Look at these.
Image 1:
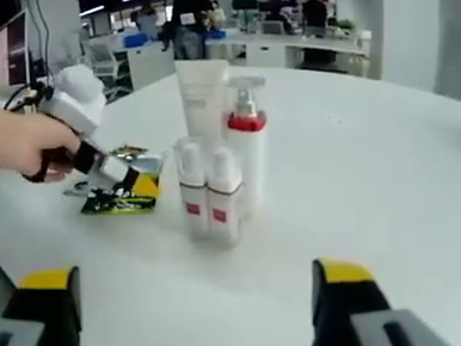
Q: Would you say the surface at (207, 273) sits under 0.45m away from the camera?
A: Yes
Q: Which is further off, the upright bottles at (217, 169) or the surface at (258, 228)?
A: surface at (258, 228)
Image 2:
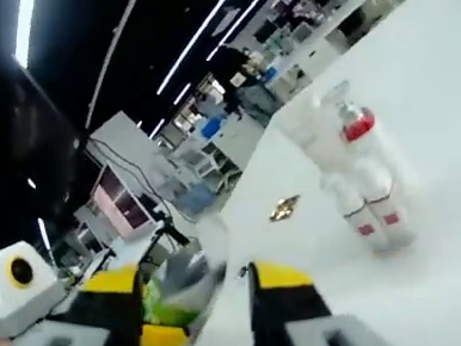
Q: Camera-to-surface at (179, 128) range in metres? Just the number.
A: 5.144
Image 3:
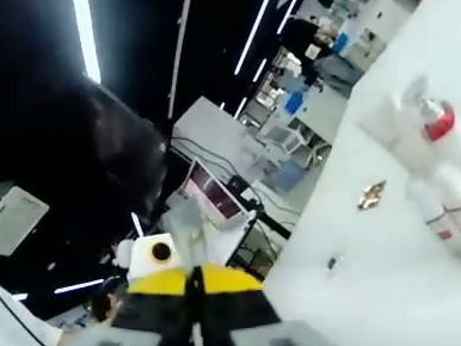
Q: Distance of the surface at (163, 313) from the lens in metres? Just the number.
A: 0.075
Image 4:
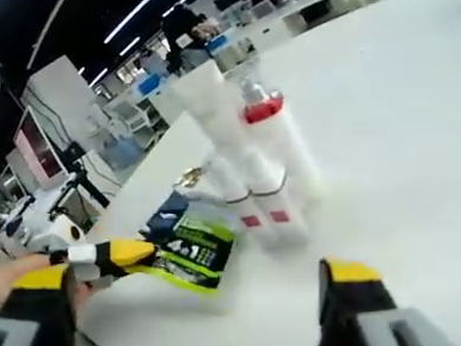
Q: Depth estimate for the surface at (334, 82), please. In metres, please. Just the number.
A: 0.452
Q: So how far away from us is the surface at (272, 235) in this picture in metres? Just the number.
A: 0.238
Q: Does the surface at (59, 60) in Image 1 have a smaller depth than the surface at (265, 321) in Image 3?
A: No
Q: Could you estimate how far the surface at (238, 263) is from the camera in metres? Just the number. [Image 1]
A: 0.256
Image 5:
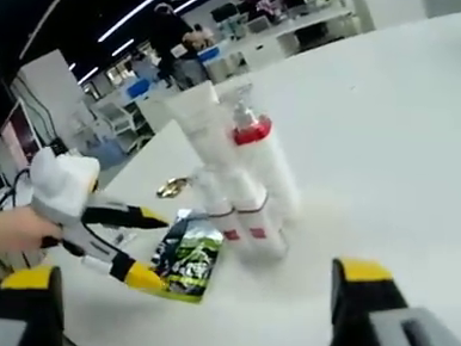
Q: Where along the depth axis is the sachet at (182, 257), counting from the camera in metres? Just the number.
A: 0.319
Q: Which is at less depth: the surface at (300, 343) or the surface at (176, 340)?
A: surface at (300, 343)
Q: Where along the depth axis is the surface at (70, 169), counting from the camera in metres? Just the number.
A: 0.223
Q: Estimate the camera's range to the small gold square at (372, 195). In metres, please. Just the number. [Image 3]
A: 0.453
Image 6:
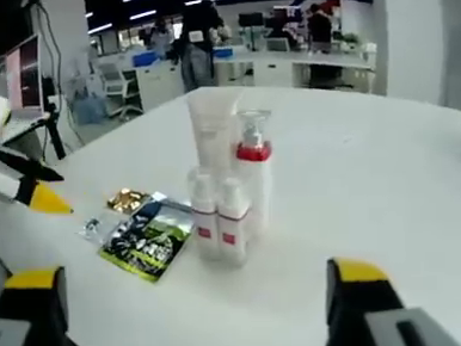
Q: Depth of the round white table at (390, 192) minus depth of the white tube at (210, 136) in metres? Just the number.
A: 0.094
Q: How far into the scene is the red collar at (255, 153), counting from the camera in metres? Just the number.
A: 0.271
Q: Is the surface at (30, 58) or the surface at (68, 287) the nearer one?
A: surface at (68, 287)
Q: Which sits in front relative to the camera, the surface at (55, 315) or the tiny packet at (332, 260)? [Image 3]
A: tiny packet at (332, 260)
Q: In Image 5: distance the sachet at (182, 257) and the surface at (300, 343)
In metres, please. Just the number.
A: 0.196
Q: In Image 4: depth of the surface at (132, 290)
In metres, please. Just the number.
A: 0.317
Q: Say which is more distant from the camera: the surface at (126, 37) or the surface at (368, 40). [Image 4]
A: surface at (126, 37)
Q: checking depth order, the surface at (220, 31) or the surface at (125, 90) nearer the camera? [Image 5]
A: surface at (125, 90)
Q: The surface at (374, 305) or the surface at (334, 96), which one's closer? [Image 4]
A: surface at (374, 305)
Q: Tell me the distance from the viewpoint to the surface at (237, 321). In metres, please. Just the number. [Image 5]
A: 0.215
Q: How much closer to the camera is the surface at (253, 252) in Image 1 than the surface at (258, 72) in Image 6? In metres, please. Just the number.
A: 2.032
